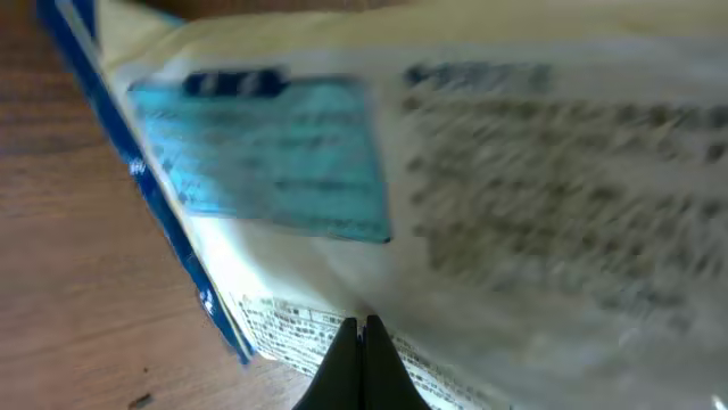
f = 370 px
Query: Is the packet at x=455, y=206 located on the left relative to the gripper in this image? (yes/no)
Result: No.
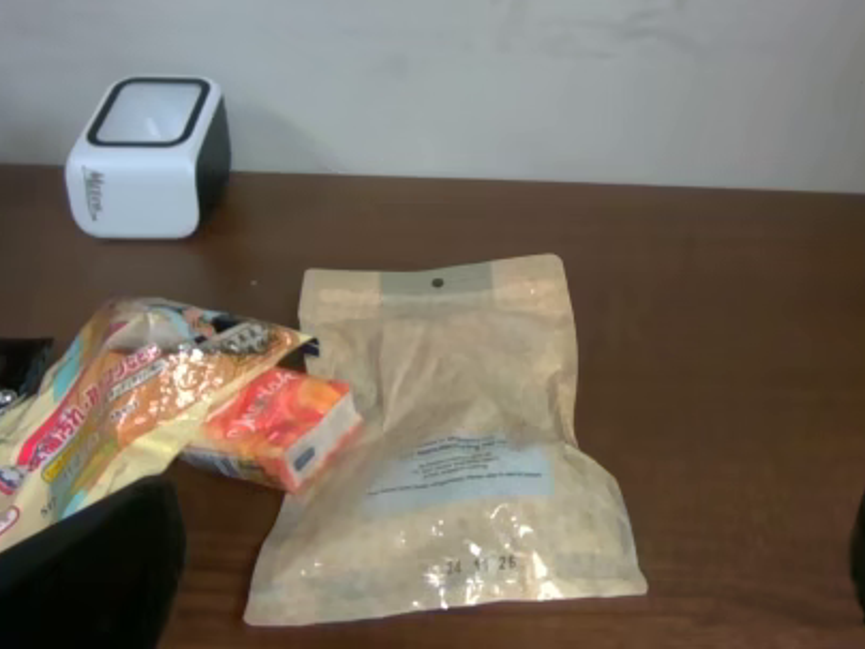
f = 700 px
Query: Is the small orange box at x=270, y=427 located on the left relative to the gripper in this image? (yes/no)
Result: Yes.
